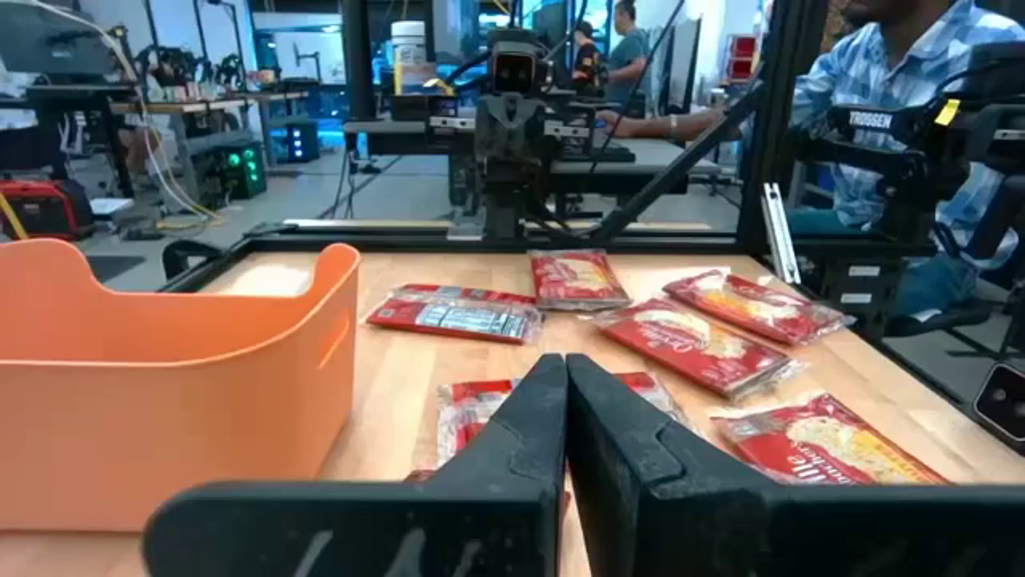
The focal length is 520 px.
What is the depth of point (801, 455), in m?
0.331
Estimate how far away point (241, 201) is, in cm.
445.0
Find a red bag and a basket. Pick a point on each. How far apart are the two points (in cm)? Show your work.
Red bag: pixel (724, 361), depth ≈ 44.4 cm
Basket: pixel (176, 391), depth ≈ 22.3 cm
Difference across the image ≈ 32.6 cm
Depth difference = 44.4 − 22.3 = 22.1 cm
Total distance = √(difference across the image² + depth difference²) = √(32.6² + 22.1²) = 39.4 cm
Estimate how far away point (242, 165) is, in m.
4.644
